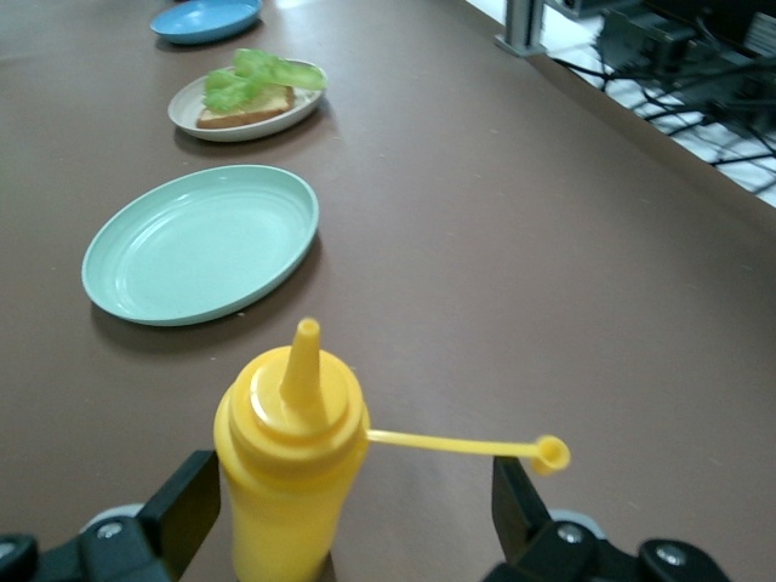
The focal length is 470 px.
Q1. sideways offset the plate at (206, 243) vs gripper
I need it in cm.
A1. It comes to 15.1cm left.

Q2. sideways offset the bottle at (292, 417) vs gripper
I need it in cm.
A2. It comes to 1.8cm left.

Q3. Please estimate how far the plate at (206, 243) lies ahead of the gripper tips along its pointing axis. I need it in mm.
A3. About 265mm, forward only.

